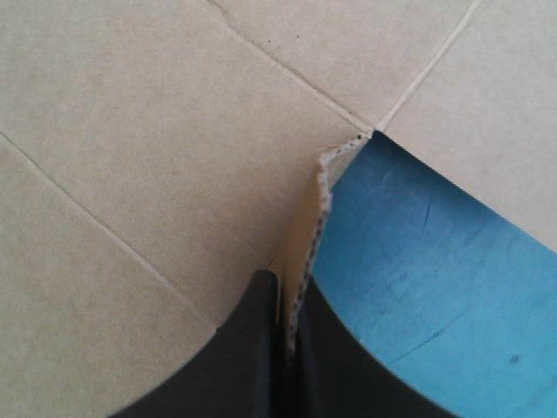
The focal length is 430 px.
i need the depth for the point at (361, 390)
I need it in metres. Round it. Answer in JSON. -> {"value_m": 0.07}
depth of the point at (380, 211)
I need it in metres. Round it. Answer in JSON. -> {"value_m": 0.20}
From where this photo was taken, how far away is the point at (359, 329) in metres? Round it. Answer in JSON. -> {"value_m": 0.21}
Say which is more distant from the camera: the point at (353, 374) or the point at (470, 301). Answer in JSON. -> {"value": "point at (470, 301)"}
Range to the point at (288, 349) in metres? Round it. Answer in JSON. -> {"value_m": 0.09}
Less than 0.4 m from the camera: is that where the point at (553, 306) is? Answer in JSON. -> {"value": true}
